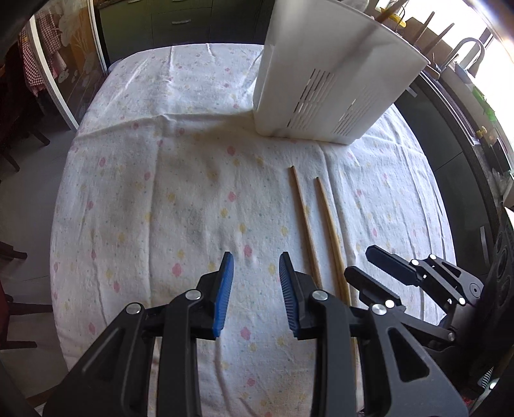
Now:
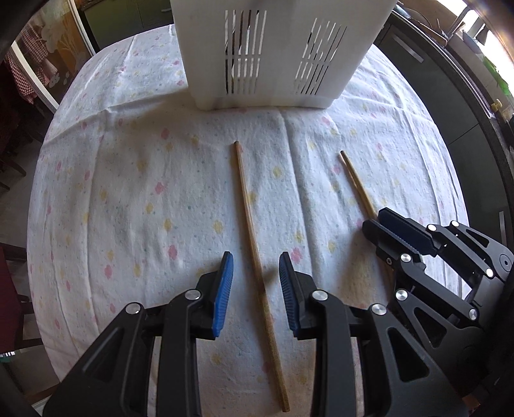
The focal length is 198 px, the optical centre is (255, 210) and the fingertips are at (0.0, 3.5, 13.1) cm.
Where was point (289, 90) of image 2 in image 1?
[330, 130]
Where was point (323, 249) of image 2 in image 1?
[354, 248]
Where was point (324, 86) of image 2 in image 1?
[354, 130]
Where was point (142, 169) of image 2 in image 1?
[212, 178]
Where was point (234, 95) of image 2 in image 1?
[292, 128]
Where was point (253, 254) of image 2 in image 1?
[312, 252]
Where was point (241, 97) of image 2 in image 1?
[296, 130]
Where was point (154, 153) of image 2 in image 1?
[223, 166]
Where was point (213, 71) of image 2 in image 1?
[285, 108]
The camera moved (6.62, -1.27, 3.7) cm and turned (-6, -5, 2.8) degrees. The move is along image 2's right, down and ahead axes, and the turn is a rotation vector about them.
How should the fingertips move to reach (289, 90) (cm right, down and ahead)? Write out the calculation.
Same point in image 1: (330, 130)
Lens distortion: too large to triangulate
Depth ≈ 14.1 cm
Right of the camera ≈ 2.8 cm
Down from the camera ≈ -9.9 cm
Offset = (right, down, depth) - fingertips = (2.8, -9.9, 14.1) - (0.0, 3.5, 13.1) = (2.8, -13.4, 1.0) cm
Between the fingers? no
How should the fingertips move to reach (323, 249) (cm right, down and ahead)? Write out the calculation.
Same point in image 1: (354, 248)
Lens distortion: too large to triangulate
Depth ≈ 13.4 cm
Right of the camera ≈ 4.9 cm
Down from the camera ≈ 2.8 cm
Offset = (right, down, depth) - fingertips = (4.9, 2.8, 13.4) - (0.0, 3.5, 13.1) = (4.9, -0.7, 0.3) cm
Between the fingers? maybe
